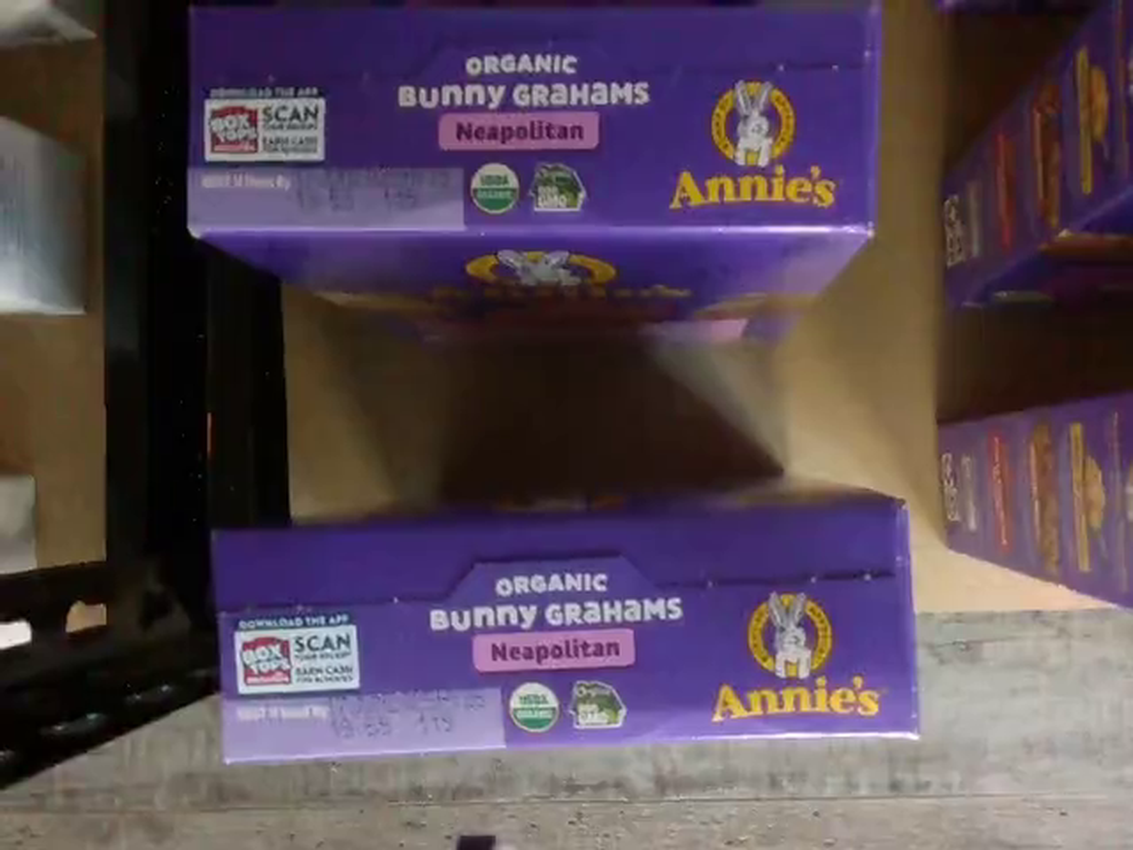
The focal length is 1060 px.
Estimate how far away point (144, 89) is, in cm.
37.2
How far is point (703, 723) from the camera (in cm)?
20.5
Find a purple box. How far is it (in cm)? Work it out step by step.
Location: (737, 615)
Opposite edges: (220, 638), (910, 611)
Size in the image = √((910 - 220)² + (638 - 611)²) = 691 px
Actual size ≈ 13.4 cm
Depth = focal length · actual size / size in the image = 1060 · 13.4 / 691 = 20.6 cm
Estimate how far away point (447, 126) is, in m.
0.210
